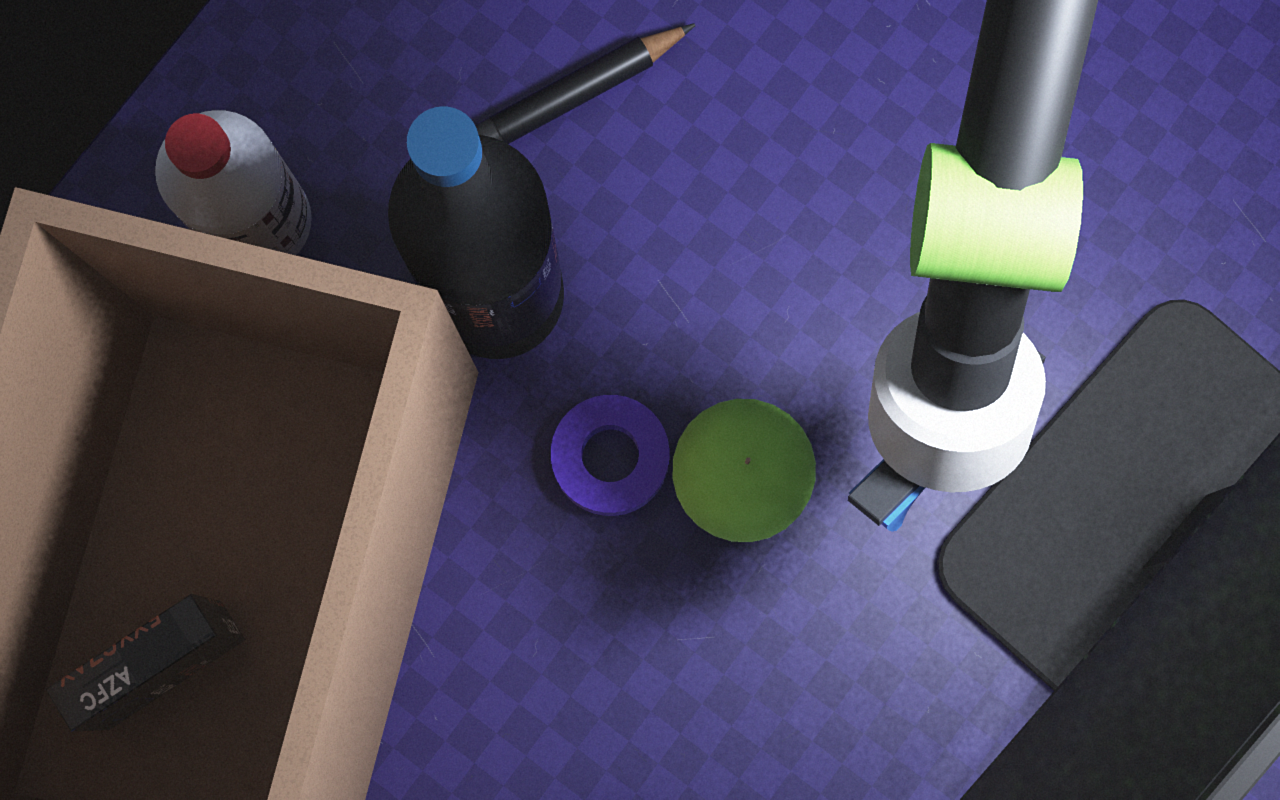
Q: Would the roll of tape go between two walls 10 centimetres apart?
1. Yes
2. No
A: 1
Q: What's the distance between the bottle located at (232, 182) and the roll of tape located at (595, 422)?
1. 11.3 centimetres
2. 50.0 centimetres
3. 23.7 centimetres
4. 105.4 centimetres
A: 3
